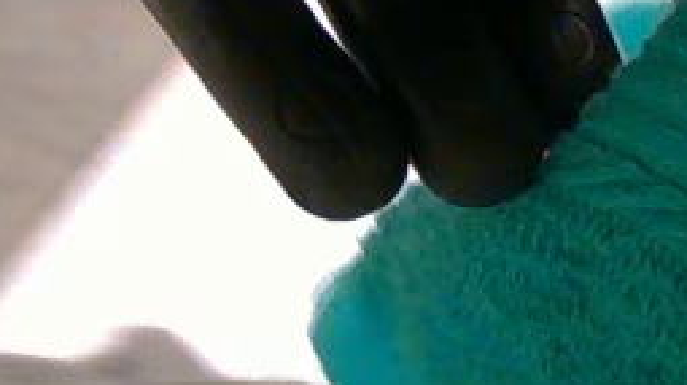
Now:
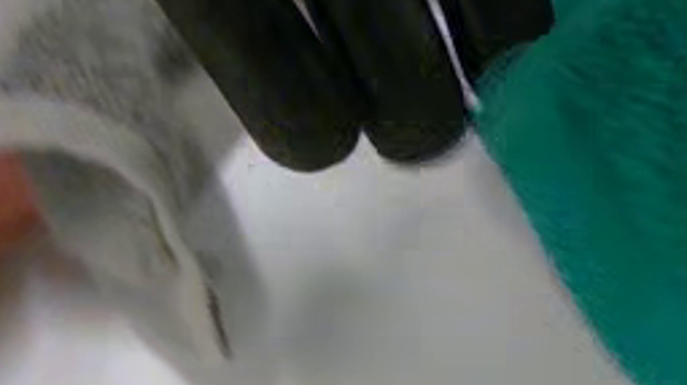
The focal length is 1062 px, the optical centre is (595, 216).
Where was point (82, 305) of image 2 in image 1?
out of view
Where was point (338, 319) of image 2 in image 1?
out of view
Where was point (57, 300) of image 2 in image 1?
out of view
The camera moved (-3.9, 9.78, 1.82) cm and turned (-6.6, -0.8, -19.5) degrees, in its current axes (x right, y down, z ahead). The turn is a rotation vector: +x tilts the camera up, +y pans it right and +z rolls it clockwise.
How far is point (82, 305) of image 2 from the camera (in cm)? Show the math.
Match in image 1: out of view, so can't triangulate
Depth by eye ~ 22.5 cm
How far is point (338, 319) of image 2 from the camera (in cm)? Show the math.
Match in image 1: out of view, so can't triangulate
Depth by eye ~ 19.8 cm
